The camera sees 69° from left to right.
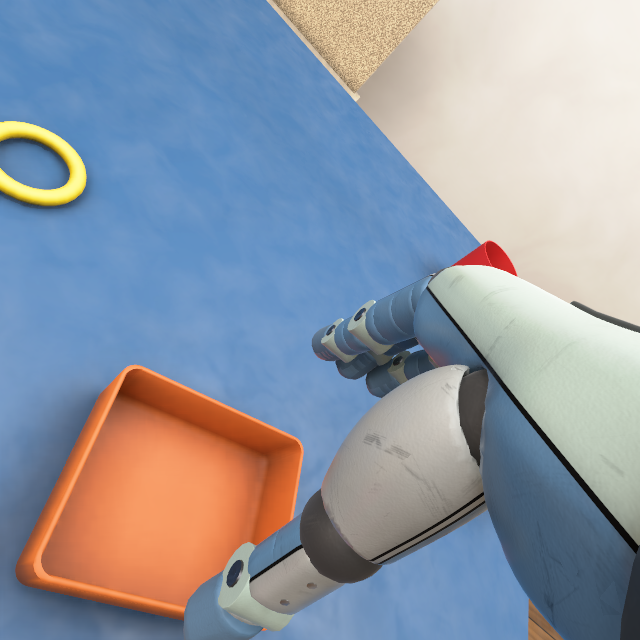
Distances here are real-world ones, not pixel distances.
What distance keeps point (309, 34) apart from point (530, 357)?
154.6 centimetres

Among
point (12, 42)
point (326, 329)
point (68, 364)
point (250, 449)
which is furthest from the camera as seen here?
point (12, 42)

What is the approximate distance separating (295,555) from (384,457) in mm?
32

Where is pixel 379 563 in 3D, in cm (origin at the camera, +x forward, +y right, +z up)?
(8.5, 1.1, -4.5)

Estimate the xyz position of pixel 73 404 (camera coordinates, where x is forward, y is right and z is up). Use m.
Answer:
(0.300, -0.160, -0.055)

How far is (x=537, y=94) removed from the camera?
1.545 meters

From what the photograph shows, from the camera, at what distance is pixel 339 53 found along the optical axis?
1364 mm

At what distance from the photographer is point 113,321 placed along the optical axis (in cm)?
34.1

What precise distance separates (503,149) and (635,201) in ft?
1.636

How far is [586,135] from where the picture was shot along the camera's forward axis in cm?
157.0

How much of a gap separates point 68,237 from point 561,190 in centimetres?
178.6

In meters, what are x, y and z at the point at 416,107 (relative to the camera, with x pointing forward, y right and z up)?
(1.697, 0.355, 0.783)

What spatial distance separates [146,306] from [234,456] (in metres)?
0.136

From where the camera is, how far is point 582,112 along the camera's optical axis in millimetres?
1533

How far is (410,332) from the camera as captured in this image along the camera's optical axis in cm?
13.3

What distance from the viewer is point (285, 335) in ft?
1.464

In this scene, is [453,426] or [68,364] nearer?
[453,426]

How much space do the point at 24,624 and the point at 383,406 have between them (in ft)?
0.880

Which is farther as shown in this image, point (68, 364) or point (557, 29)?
point (557, 29)

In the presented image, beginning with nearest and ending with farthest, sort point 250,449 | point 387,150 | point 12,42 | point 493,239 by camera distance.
point 250,449 → point 12,42 → point 387,150 → point 493,239

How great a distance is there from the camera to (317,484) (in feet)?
1.295

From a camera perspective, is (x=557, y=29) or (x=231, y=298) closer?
(x=231, y=298)

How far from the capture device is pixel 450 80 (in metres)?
1.606
